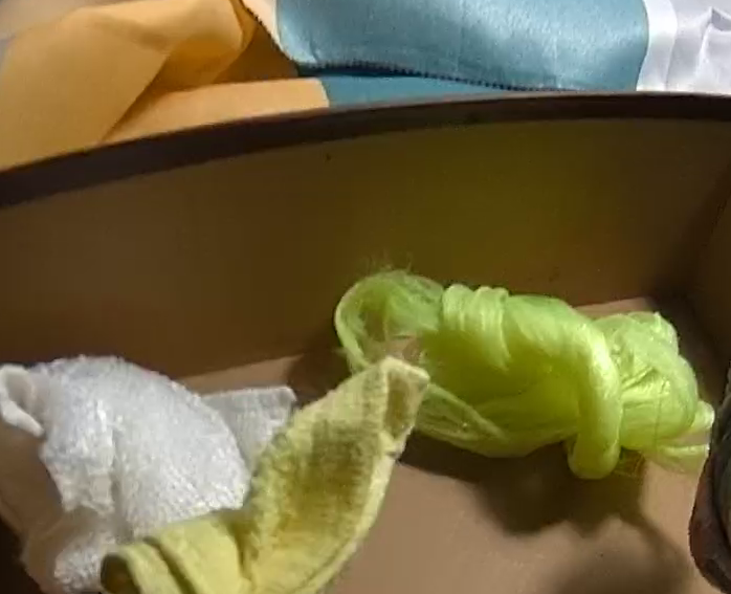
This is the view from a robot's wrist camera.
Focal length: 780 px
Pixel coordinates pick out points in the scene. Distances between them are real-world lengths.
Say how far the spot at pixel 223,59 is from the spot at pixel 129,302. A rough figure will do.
~6 inches
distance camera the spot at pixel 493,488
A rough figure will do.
That's 11 inches.
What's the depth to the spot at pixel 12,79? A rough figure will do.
About 10 inches from the camera.
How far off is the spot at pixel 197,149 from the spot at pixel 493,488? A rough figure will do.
Around 6 inches, point to point.
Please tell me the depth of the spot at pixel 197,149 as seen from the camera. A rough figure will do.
The spot at pixel 197,149 sits about 9 inches away.
